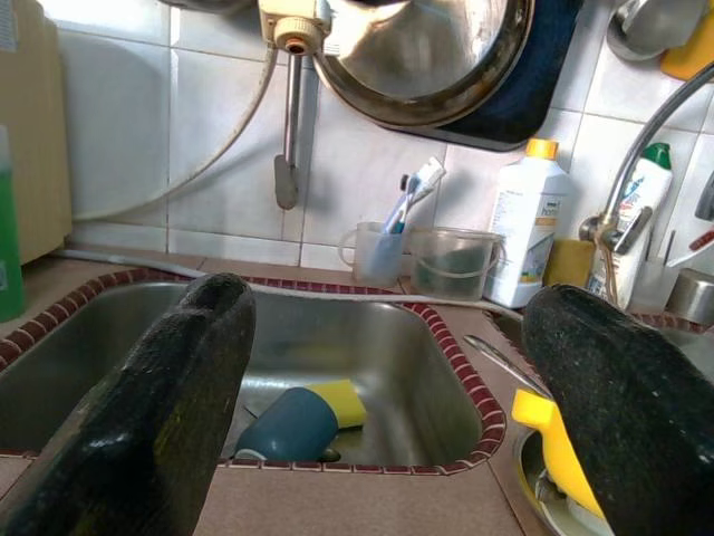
deeper object, the blue cup at (288,424) vs pixel (643,258)	Pixel (643,258).
pixel (380,58) camera range	54.7 cm.
pixel (557,46) depth estimate	58.0 cm.
nearest to cam (pixel (299,131)|pixel (563,400))	Pixel (563,400).
pixel (315,108) depth value	62.1 cm.
the blue cup at (288,424) ↔ pixel (315,108) distance	41.4 cm.
spatial distance pixel (200,35) to pixel (643,258)	70.9 cm.
